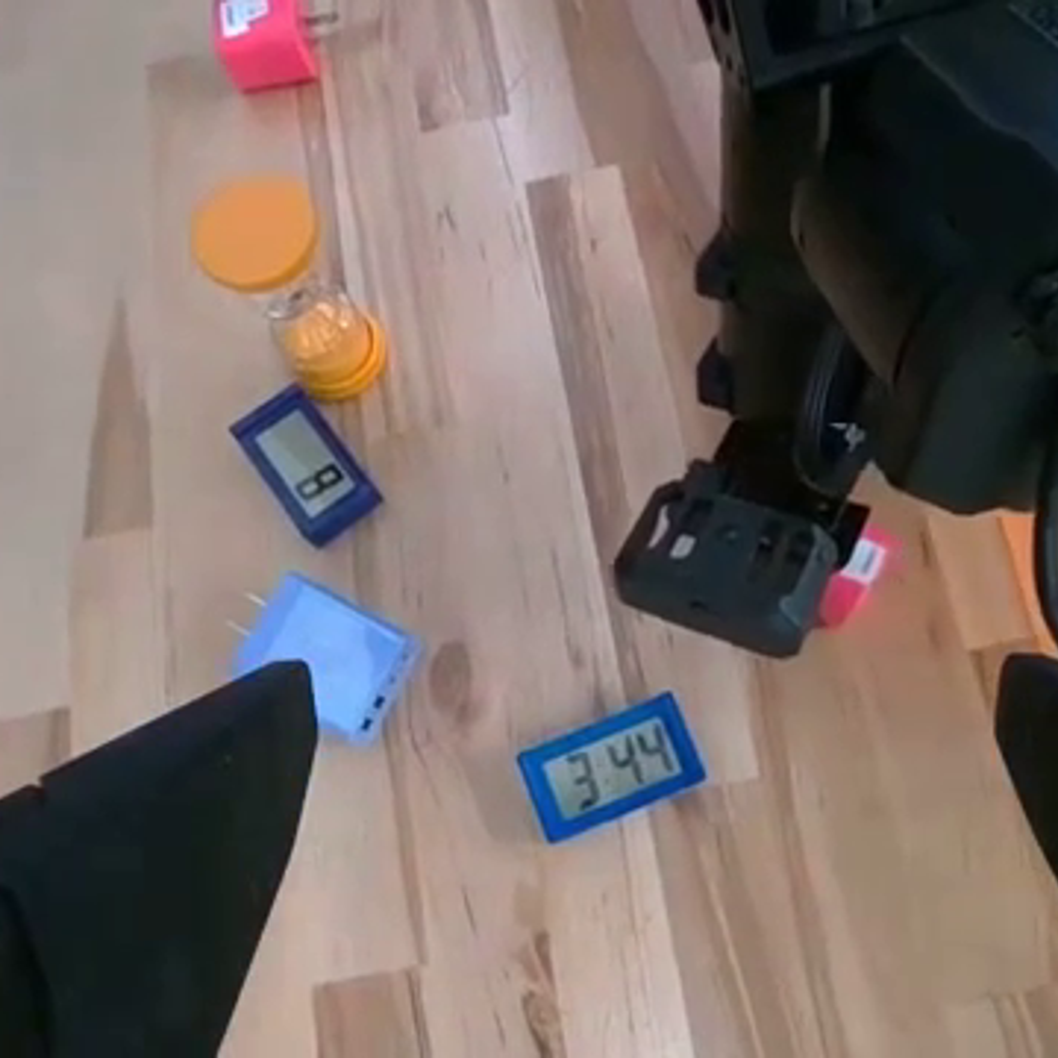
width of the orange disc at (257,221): 43 mm
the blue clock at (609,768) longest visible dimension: 62 mm
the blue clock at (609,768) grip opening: 34 mm
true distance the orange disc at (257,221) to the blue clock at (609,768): 230 mm
